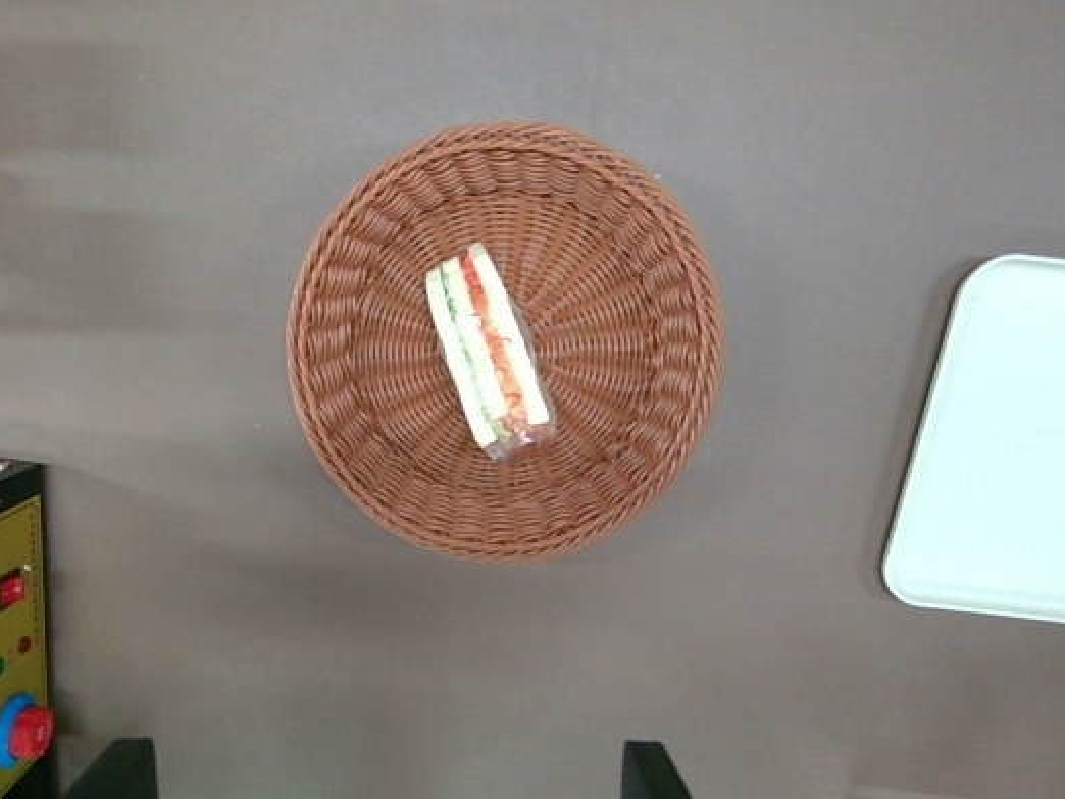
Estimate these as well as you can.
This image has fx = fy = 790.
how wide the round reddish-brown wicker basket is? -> 29.3 cm
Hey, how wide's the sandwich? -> 5.2 cm
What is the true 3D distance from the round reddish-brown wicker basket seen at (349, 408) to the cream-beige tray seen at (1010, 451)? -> 49.6 cm
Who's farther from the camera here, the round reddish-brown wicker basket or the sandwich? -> The round reddish-brown wicker basket
